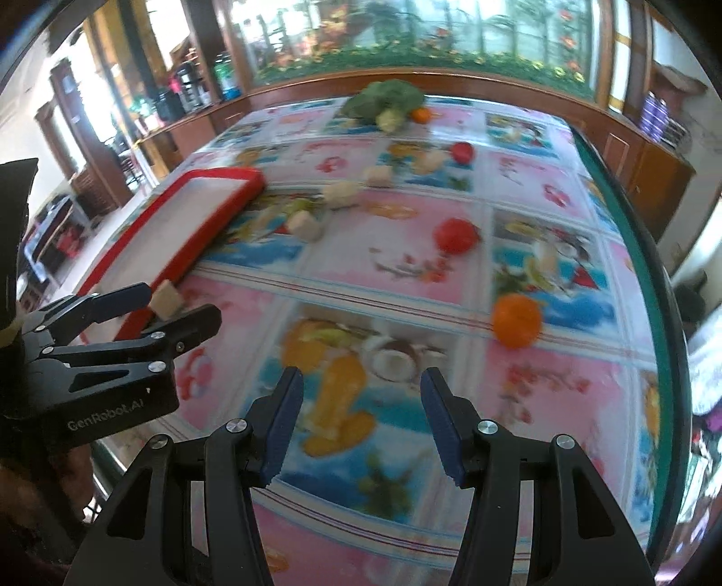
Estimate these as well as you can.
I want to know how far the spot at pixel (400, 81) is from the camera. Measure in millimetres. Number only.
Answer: 331
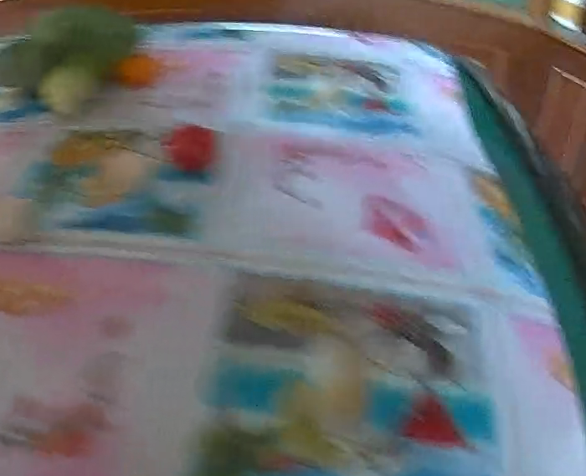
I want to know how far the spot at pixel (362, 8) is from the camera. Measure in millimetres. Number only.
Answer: 1134
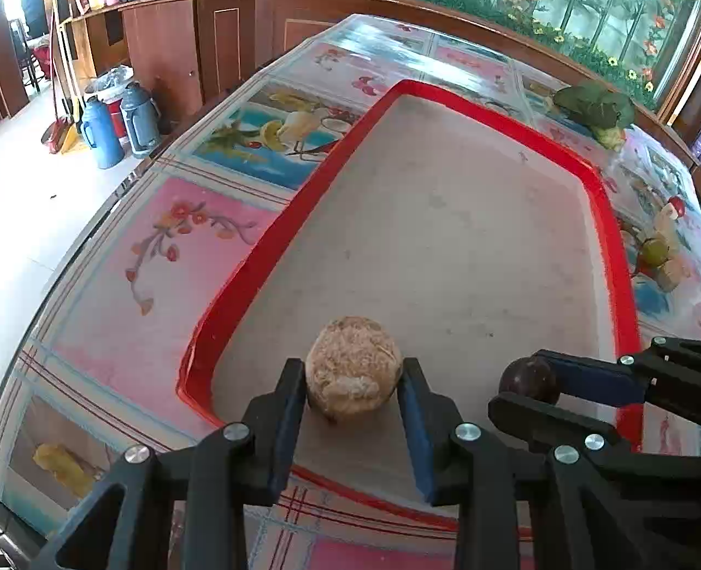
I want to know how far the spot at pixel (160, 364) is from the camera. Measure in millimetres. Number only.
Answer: 127
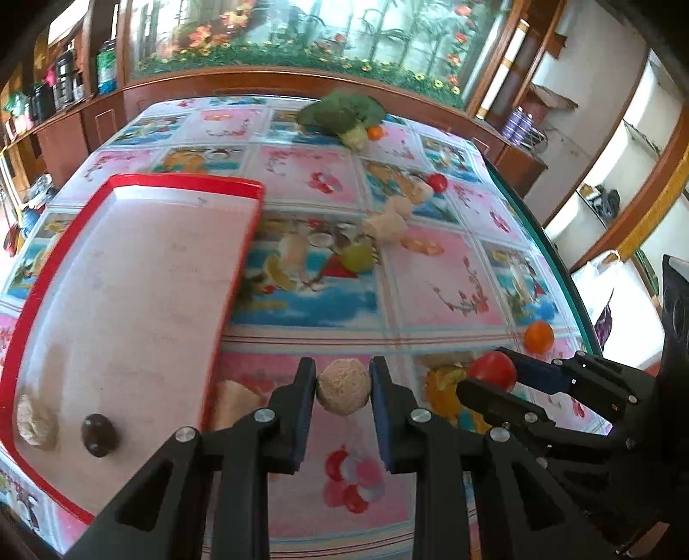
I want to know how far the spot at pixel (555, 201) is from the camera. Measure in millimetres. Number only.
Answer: 1062
